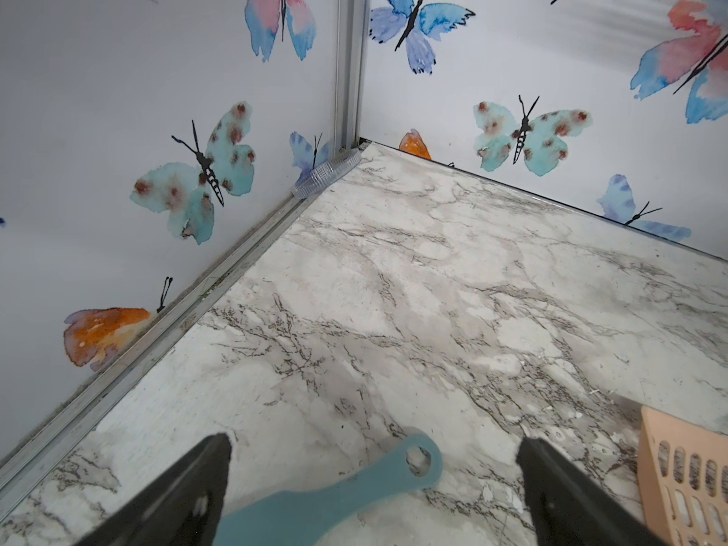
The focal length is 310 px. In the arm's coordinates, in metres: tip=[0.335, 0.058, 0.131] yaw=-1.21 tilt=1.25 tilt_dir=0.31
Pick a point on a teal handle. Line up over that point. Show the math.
Teal handle: at (311, 510)
Going straight down, the gripper lands at: (347, 524)
Error right in the picture ≈ -0.022 m
Error up in the picture ≈ 0.006 m
Picture right, in the arm's axes = (cos(yaw), sin(yaw)) = (cos(-1.21), sin(-1.21)) = (0.353, -0.936)
Picture up, in the arm's axes = (-sin(yaw), cos(yaw)) = (0.936, 0.353)
Move = error right * picture right + error up * picture up = -0.022 * (0.353, -0.936) + 0.006 * (0.936, 0.353) = (-0.002, 0.023) m
Goal = tip + move = (0.335, 0.058) + (-0.002, 0.023) = (0.333, 0.081) m
Length of the move = sqrt((-0.002)^2 + 0.023^2) = 0.023 m
Lined up before the move (within 0.02 m)? 0.023 >= 0.02, so no
